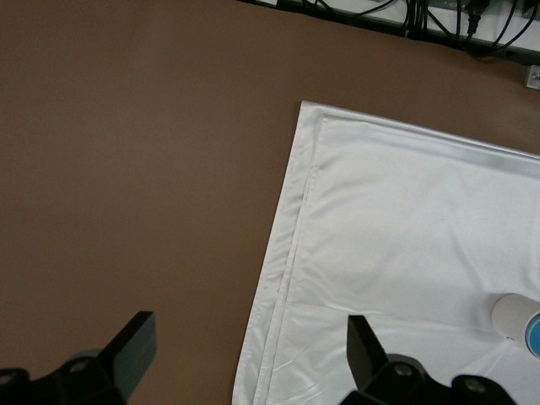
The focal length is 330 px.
Operator: What is the distance between the camera and the white mug seen at (512, 316)? Give it in cm.
Robot: 57.6 centimetres
Operator: What depth does the camera see the cloth seen at (406, 219) at? Give it in cm.
Robot: 61.2 centimetres
Operator: If I'm looking through this camera, how far away is the spot at (306, 247)? Give it in cm.
Robot: 61.1 centimetres
Operator: I'd like the distance from the camera to the spot at (462, 341). Give it in cm.
Robot: 62.8 centimetres
